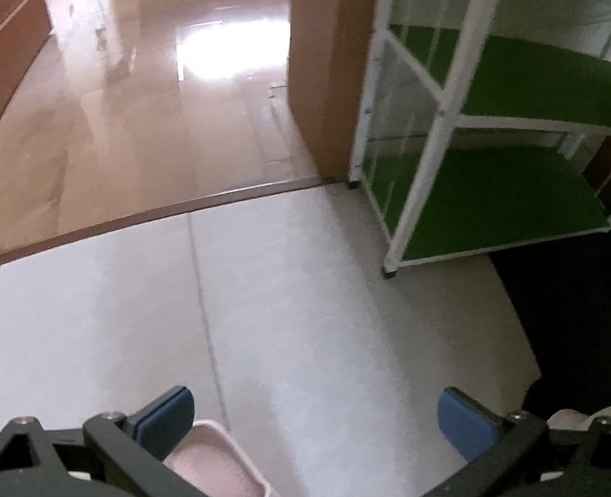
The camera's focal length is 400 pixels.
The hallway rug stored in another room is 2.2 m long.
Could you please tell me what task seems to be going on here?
Possibly moving across a room with an empty gripper

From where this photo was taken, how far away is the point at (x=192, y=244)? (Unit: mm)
around 603 millimetres

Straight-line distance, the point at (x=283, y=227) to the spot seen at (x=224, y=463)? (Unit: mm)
around 361 millimetres

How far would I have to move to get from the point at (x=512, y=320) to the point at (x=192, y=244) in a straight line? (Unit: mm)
around 515 millimetres

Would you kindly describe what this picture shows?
An open two-jawed gripper is above a pale tiled floor, with a pink object near its left jaw, a white-framed rack with green shelves on the right, and a doorway to a shiny brown floor beyond.

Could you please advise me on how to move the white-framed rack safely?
Hold it firmly by its white frame and lift it gently, keeping it upright and clear of the doorway edge.

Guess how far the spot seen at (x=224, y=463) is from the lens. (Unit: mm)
around 426 millimetres

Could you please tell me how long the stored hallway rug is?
2.2 m

